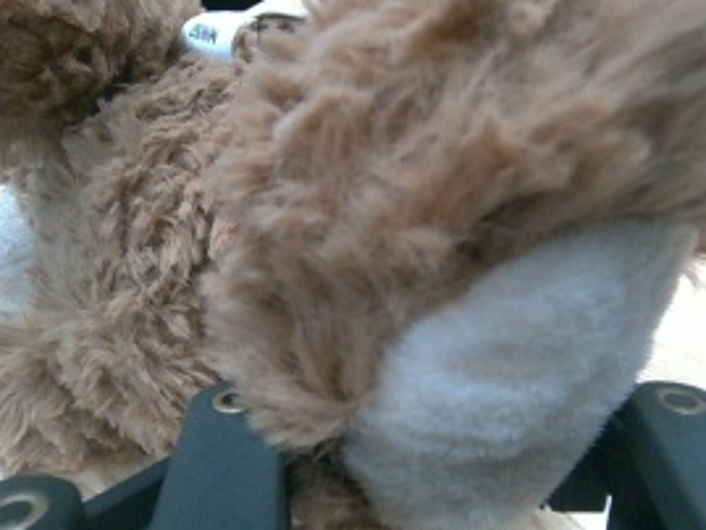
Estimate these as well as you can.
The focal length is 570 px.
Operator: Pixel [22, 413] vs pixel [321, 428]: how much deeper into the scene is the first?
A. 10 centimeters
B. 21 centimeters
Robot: A
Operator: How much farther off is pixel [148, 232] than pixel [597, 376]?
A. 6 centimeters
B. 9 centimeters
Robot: B
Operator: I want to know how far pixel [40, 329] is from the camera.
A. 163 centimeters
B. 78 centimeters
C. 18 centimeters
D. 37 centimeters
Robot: C
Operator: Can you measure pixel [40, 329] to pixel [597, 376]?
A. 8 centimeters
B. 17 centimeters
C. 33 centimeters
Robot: B
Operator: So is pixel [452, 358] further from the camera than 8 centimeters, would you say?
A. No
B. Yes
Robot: A
